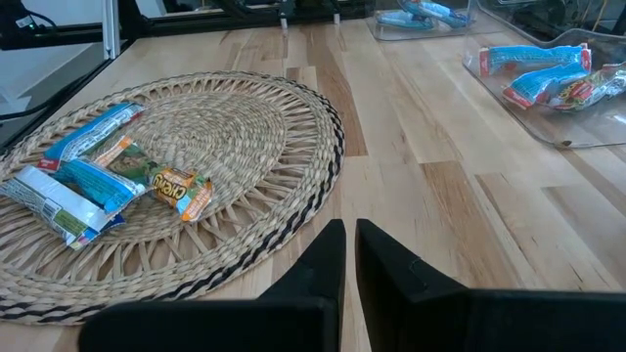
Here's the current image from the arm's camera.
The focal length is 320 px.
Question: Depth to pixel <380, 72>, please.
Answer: 17.9 inches

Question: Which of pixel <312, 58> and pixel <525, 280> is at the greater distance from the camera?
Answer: Pixel <312, 58>

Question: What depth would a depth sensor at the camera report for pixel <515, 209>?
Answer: 10.0 inches

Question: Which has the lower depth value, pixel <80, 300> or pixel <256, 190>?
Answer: Pixel <80, 300>

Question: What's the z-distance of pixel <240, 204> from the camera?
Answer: 10.6 inches

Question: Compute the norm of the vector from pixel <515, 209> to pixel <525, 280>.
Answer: 2.5 inches

